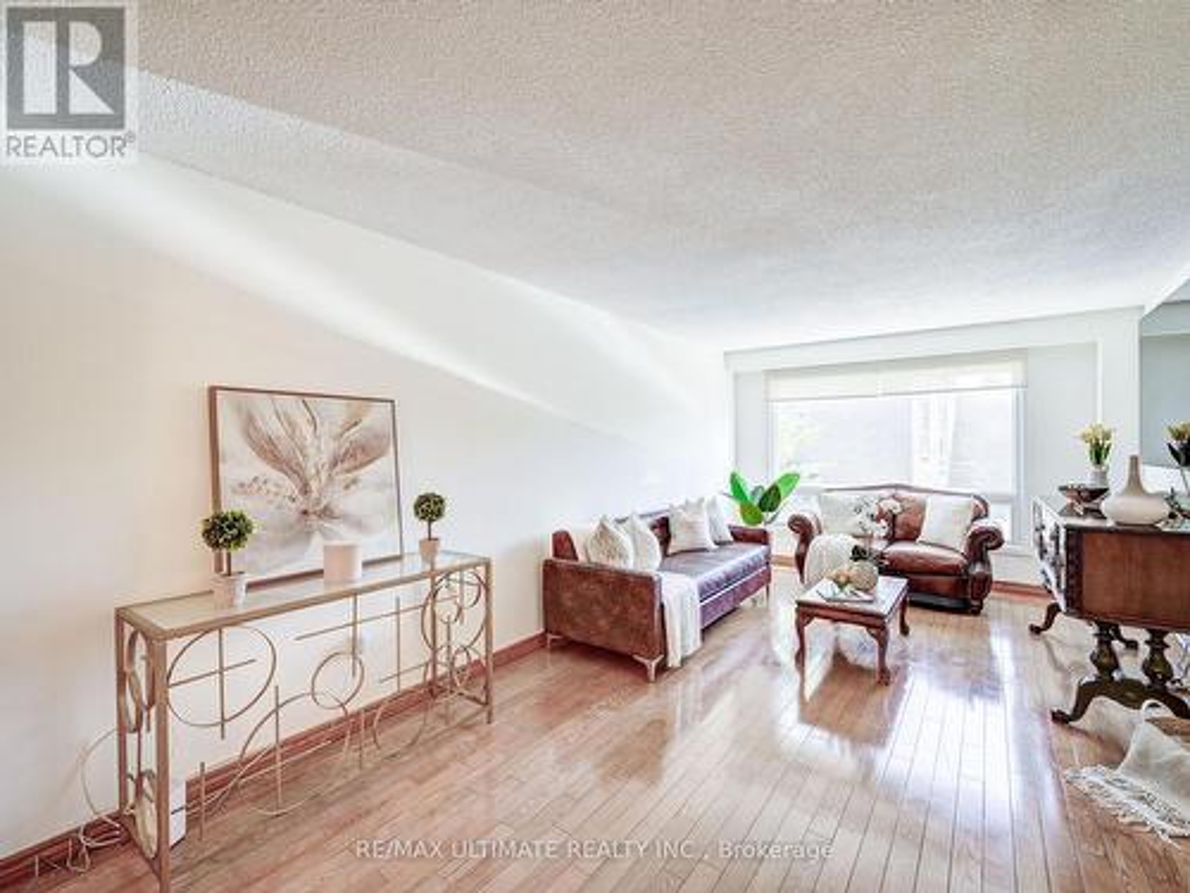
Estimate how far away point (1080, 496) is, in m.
2.812
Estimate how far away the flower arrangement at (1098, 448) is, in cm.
290.8
